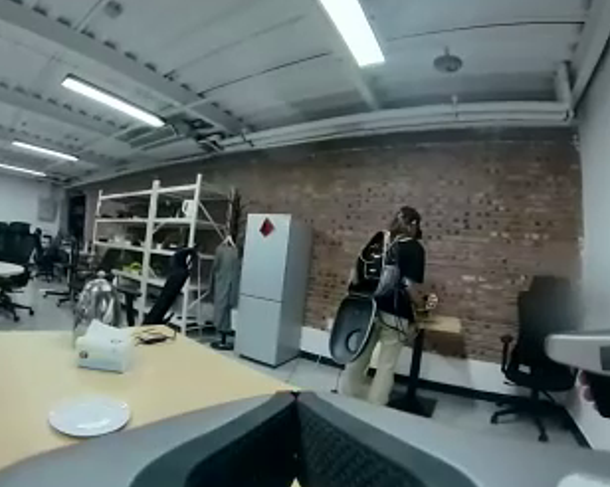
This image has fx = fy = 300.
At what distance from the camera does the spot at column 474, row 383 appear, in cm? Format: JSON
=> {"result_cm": 240.4}
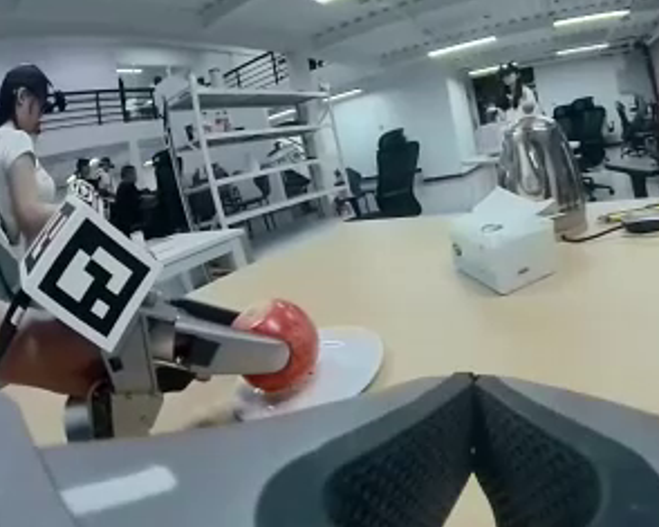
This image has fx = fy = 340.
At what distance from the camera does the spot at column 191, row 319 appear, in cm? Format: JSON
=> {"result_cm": 27.4}
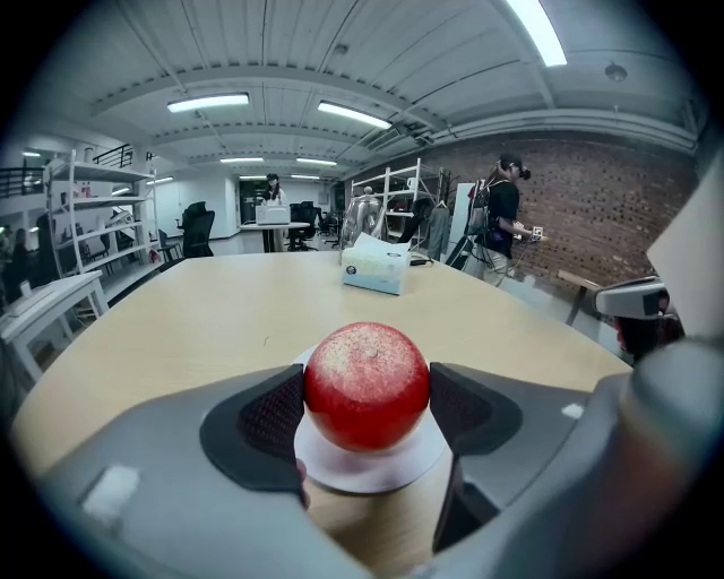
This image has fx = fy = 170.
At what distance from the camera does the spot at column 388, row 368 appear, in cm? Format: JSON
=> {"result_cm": 7.6}
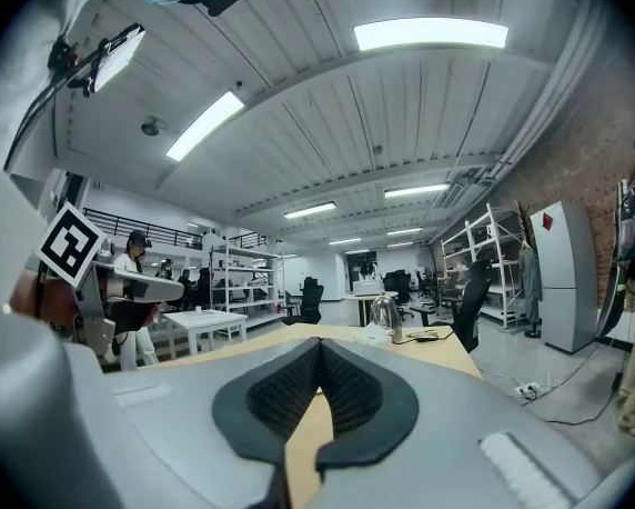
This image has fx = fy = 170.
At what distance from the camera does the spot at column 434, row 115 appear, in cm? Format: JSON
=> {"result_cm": 144.0}
